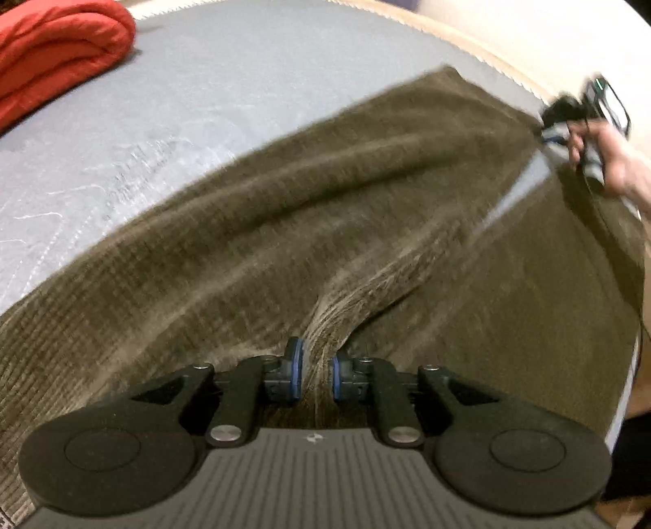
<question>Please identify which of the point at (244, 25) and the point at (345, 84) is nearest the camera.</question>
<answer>the point at (345, 84)</answer>
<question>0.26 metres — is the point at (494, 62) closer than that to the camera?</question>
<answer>no</answer>
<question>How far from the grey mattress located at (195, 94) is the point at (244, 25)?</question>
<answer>about 0.436 metres</answer>
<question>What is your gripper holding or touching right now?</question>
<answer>My gripper is pinching a fold of brownish-green fabric.</answer>
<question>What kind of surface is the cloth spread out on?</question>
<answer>A grey mattress</answer>
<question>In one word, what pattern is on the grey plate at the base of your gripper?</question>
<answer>Ridges</answer>
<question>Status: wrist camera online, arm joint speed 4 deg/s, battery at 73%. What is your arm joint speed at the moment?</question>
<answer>My arm joint speed is 4 deg/s.</answer>
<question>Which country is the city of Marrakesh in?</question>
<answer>Marrakesh is in Morocco.</answer>
